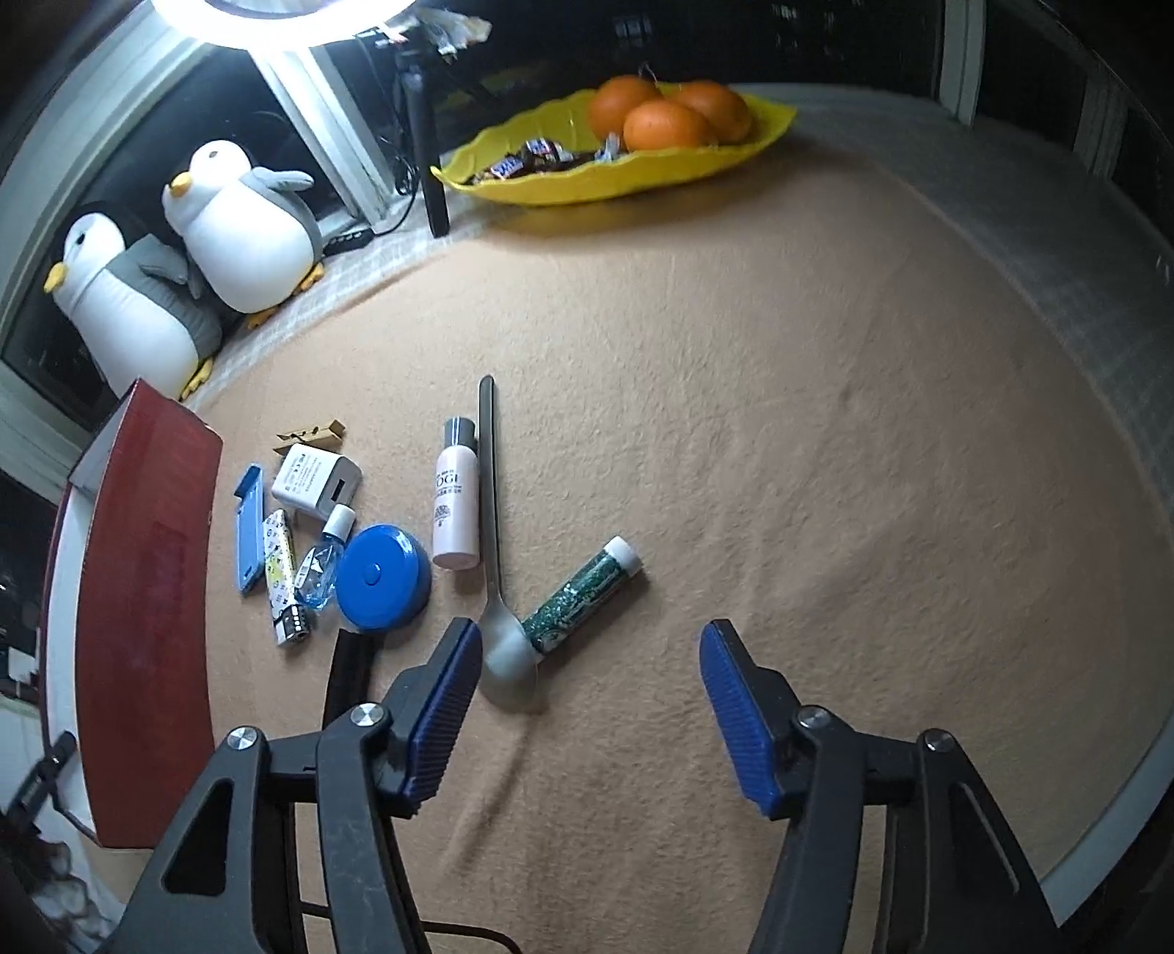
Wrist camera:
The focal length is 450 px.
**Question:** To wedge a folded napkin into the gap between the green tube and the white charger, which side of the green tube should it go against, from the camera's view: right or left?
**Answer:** left

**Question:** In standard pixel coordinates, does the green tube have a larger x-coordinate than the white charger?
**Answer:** yes

